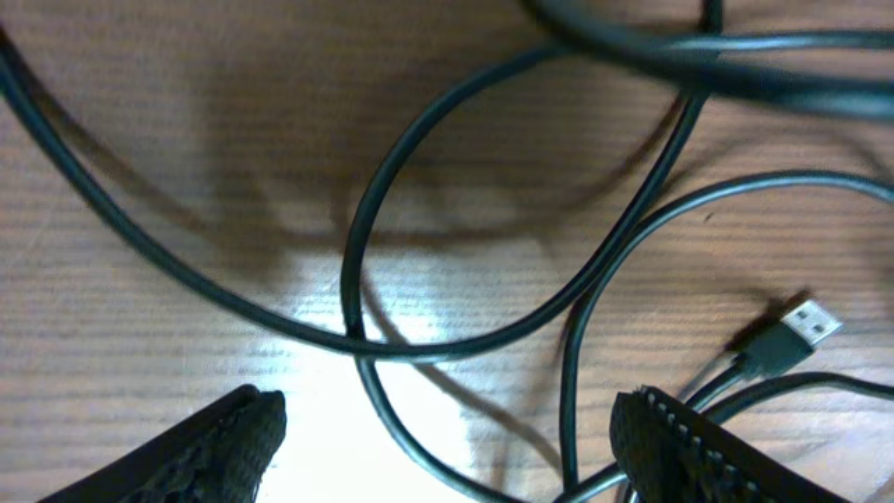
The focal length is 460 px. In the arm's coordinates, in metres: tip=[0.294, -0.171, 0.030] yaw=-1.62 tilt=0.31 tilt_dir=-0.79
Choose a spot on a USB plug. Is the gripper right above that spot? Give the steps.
USB plug: pixel (808, 324)
Going straight down, the gripper lands at: (419, 337)
Gap right in the image: about 0.138 m
Gap up in the image: about -0.005 m, ignoring height (the point only appears above the landing spot because of the viewpoint)
Image right, in the arm's axes = (cos(yaw), sin(yaw)) = (cos(-1.62), sin(-1.62)) = (-0.049, -0.999)
Image up, in the arm's axes = (-sin(yaw), cos(yaw)) = (0.999, -0.049)
Move = gap right * image right + gap up * image up = 0.138 * (-0.049, -0.999) + (-0.005) * (0.999, -0.049) = (-0.012, -0.138) m
Target = tip + move = (0.294, -0.171) + (-0.012, -0.138) = (0.282, -0.309) m
Distance to move = sqrt((-0.012)^2 + (-0.138)^2) = 0.139 m
Lined up (within 0.02 m)? 0.139 >= 0.02, so no
